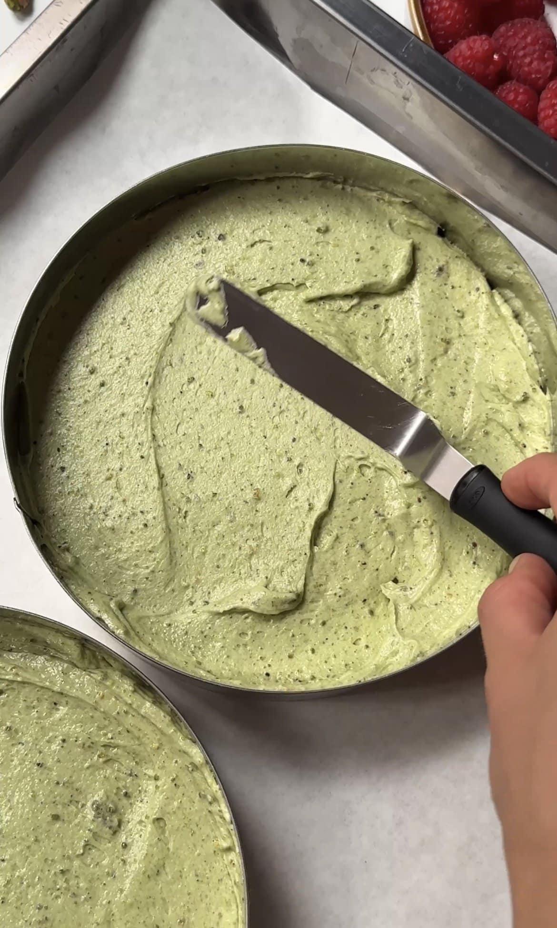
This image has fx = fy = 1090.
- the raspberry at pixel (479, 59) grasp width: 2.1 centimetres
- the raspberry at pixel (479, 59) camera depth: 40.9 centimetres
